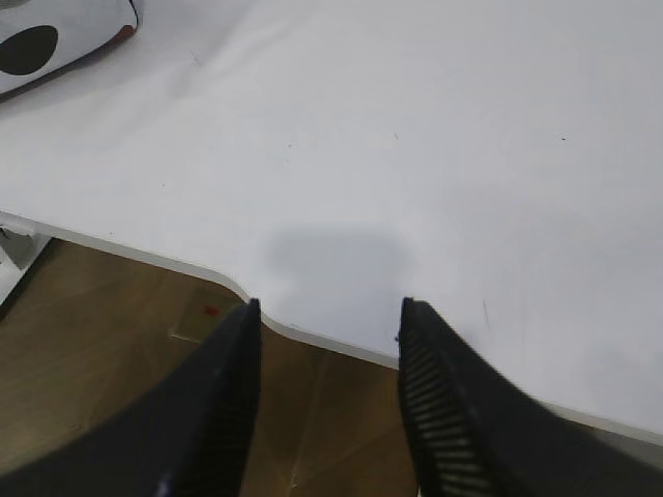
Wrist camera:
Operator: Please compare pixel 275,199 and pixel 395,39 and say which is nearer to the camera.
Robot: pixel 275,199
Operator: Give me the difference in range between pixel 94,417 and pixel 438,243, the first being farther.
Robot: 27.5 inches
Operator: quick q: pixel 458,481 under 8 inches from the cam? Yes or no?
Robot: yes
Operator: Give the depth of pixel 365,202 relative to the camera.
Robot: 15.5 inches
Operator: Need depth of pixel 276,191 from the camera.
Robot: 15.5 inches
Operator: Determine the distance from pixel 365,202 to pixel 275,199.
Robot: 2.7 inches
